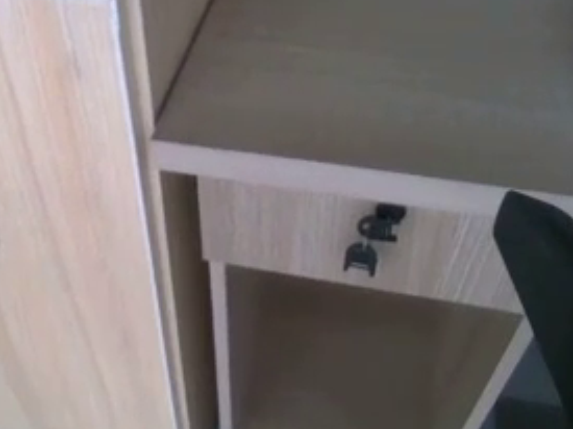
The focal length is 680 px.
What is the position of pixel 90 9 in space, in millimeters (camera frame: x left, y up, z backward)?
(118, 123, -406)

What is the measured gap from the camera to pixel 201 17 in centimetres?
56.7

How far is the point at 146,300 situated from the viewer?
613 mm

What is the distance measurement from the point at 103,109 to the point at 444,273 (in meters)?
0.29

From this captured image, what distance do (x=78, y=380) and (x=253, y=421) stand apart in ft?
0.92

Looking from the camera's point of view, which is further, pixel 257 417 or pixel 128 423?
pixel 257 417

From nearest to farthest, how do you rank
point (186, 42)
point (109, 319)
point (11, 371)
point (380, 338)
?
point (186, 42) < point (109, 319) < point (11, 371) < point (380, 338)

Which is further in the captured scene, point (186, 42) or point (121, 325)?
point (121, 325)

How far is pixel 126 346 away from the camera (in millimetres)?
676

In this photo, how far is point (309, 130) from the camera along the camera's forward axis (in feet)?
1.62

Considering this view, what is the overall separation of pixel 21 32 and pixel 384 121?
25.5 centimetres

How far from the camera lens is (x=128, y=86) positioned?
0.45m

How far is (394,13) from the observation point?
59.2 centimetres

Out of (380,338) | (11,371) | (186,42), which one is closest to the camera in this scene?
(186,42)

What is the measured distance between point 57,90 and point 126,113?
0.05 m

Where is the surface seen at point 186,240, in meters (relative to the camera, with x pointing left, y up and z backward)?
(0.090, -0.025, -0.614)

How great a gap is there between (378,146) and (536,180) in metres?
0.10

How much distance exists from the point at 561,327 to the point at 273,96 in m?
0.42

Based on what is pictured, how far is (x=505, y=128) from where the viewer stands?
0.51 meters

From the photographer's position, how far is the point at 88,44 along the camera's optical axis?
1.394 feet

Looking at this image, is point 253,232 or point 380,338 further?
point 380,338

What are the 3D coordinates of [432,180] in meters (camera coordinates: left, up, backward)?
(-0.094, 0.021, -0.470)

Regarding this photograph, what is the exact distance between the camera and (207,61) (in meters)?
0.54
